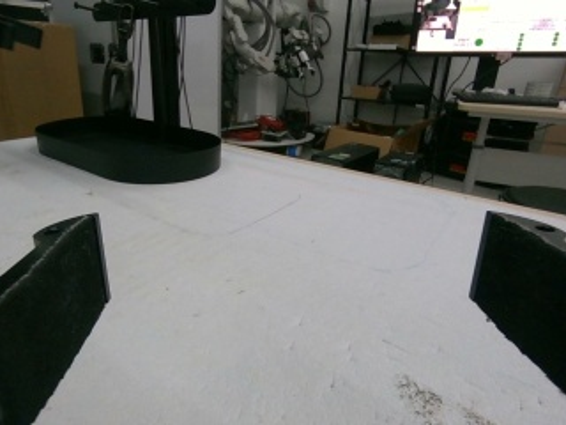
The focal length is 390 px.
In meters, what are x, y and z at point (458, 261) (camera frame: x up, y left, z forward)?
(-0.035, -0.125, 0.286)

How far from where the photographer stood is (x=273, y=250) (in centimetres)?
28.3

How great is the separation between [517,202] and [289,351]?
1.00m

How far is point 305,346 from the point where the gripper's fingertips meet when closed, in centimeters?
10.1

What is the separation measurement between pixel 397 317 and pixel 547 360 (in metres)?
0.15

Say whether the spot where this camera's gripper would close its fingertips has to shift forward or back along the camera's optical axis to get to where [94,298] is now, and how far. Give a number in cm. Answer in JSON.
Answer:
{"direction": "back", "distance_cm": 2.9}

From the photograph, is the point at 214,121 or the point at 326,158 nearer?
the point at 326,158

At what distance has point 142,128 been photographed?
588 mm

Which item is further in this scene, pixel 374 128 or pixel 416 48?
pixel 374 128

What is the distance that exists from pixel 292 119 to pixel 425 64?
107.8 centimetres

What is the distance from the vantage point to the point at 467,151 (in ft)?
8.56

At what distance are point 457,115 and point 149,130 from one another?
240.7 centimetres

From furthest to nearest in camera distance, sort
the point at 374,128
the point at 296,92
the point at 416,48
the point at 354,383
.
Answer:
the point at 296,92 > the point at 374,128 > the point at 416,48 > the point at 354,383

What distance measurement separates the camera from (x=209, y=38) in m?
2.22

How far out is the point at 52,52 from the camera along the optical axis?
1652 mm

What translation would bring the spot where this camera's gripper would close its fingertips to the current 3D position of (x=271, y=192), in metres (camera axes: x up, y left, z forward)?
(0.027, 0.011, 0.286)

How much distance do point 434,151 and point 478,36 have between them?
1.26m

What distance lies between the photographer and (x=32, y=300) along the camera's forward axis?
6.1 centimetres

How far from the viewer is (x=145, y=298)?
21.7 centimetres

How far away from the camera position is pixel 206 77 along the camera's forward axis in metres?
2.29

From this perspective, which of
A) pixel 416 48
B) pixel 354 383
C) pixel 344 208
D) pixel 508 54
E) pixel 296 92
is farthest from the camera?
pixel 296 92

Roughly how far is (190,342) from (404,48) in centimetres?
311.7

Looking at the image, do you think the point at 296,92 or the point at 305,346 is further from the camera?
the point at 296,92

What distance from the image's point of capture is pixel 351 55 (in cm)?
328.2

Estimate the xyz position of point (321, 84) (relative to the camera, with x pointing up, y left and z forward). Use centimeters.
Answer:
(112.4, -32.4, 340.9)

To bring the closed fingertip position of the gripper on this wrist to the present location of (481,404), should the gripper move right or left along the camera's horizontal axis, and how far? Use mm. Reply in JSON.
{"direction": "right", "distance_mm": 85}

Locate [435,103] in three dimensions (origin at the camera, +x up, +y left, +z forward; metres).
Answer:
(0.802, -1.117, 2.939)
